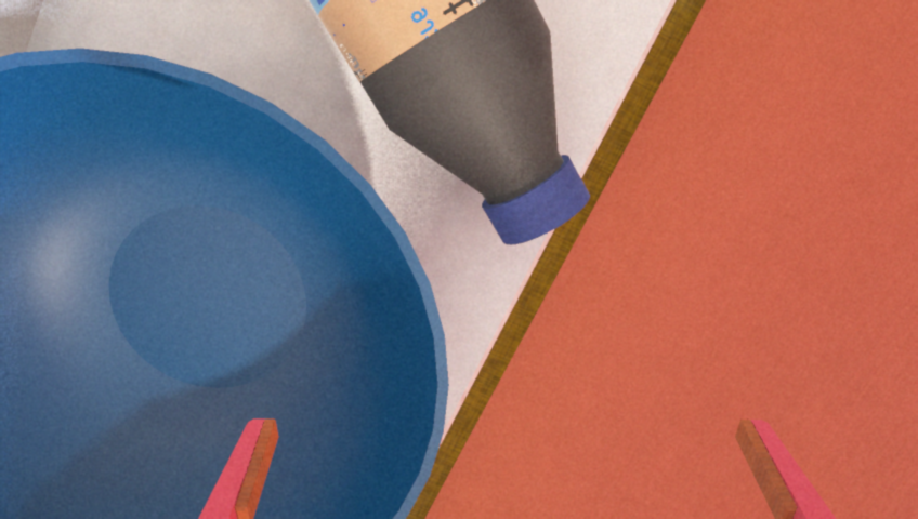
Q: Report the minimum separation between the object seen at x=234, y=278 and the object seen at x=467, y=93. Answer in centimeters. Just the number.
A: 1.7
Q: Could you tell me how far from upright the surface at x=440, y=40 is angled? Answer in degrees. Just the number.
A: 87
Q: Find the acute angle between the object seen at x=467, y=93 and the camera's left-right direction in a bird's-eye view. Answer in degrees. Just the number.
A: 59
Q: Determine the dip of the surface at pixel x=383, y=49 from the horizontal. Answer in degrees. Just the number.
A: 32
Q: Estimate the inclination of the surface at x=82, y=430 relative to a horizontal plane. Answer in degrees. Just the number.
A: 48
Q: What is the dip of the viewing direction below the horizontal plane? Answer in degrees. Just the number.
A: 72
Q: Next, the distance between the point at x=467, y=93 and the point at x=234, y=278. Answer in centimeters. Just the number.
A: 11.5
